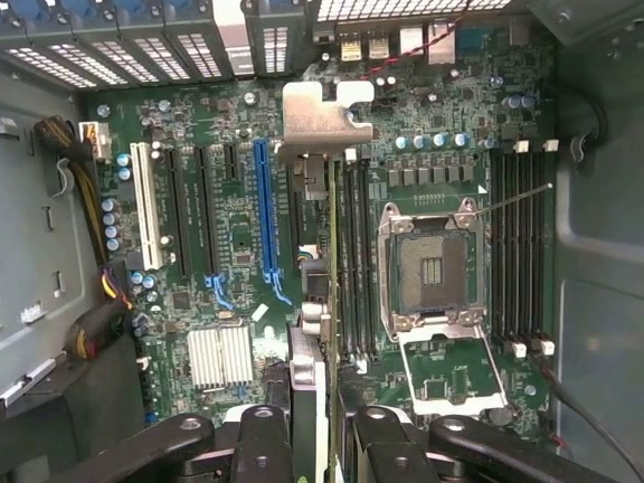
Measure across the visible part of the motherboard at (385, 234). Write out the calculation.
True span ≈ 31.7 cm
Edge pixels: (105, 234), (550, 234)
Span in pixels = 550 − 105 = 445 px
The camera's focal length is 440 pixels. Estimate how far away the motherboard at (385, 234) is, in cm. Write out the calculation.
Depth = focal length × true span ÷ span in pixels = 440 × 31.7 ÷ 445 = 31.3 cm
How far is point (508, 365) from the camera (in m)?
0.33
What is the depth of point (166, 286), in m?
0.32
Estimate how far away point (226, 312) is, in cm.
31.7
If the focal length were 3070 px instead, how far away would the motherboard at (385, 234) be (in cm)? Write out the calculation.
Depth = focal length × true span ÷ span in pixels = 3070 × 31.7 ÷ 445 = 218.7 cm
